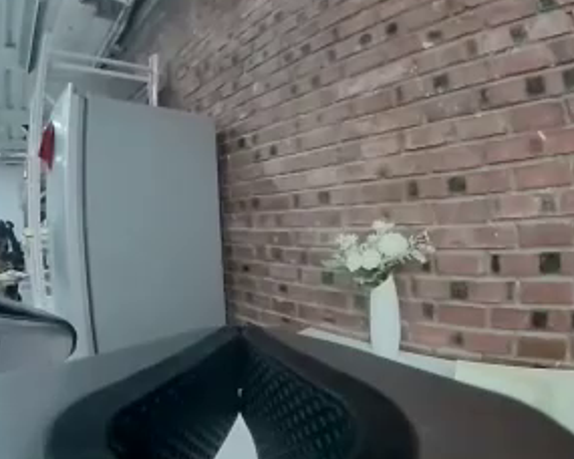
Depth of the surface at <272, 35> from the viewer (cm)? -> The surface at <272, 35> is at a depth of 93.8 centimeters.
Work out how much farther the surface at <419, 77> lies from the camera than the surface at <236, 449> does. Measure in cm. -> The front-to-back separation from the surface at <236, 449> back to the surface at <419, 77> is 20.2 centimeters.
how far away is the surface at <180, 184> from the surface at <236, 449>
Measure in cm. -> Going straight from the surface at <236, 449> to the surface at <180, 184> covers 79.6 centimeters.
